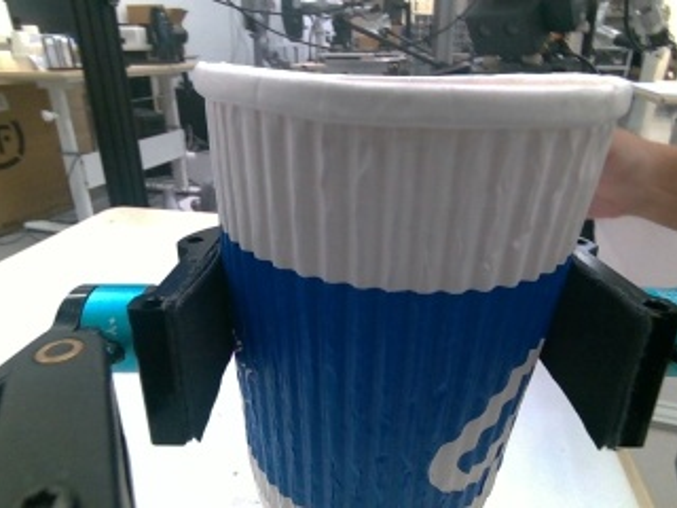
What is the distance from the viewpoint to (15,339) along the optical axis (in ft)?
1.126

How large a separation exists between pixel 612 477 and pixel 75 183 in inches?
89.03

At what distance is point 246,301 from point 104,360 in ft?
0.076

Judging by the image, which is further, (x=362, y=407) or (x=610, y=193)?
(x=610, y=193)

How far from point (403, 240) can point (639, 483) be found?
25.7 centimetres

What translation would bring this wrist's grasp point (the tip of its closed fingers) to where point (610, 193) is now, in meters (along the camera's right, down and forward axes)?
(0.169, -0.041, 0.189)

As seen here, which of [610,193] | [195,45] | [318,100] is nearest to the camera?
[318,100]

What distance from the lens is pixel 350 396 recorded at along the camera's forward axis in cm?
7.2

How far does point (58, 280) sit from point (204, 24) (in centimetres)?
468.1

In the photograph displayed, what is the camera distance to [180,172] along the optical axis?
8.990 feet

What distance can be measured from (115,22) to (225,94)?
1.361 m

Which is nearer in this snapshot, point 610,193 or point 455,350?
point 455,350

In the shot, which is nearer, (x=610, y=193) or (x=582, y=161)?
(x=582, y=161)

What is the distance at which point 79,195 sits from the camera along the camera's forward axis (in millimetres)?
2053

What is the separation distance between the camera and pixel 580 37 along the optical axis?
0.834 feet

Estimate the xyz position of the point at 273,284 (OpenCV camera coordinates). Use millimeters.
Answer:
(-10, 5, 71)

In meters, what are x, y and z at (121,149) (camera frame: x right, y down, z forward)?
(-0.599, -0.290, 1.264)

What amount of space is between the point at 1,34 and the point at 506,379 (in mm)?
3790

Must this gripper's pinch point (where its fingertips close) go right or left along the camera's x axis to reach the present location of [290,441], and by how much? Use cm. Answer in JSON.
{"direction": "left", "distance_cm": 1.8}

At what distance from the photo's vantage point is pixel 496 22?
26.2 centimetres

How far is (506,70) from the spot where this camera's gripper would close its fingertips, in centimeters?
21.7

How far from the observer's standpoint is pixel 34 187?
227.4 cm

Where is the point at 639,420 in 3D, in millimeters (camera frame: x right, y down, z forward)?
(49, 27, 74)

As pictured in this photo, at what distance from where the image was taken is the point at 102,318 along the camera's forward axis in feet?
0.260

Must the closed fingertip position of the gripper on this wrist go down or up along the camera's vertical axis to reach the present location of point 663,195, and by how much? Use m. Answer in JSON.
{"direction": "up", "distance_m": 0.040}

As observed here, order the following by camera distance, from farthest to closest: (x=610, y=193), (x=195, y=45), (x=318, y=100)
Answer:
(x=195, y=45) > (x=610, y=193) > (x=318, y=100)

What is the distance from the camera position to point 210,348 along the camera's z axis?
0.275 ft
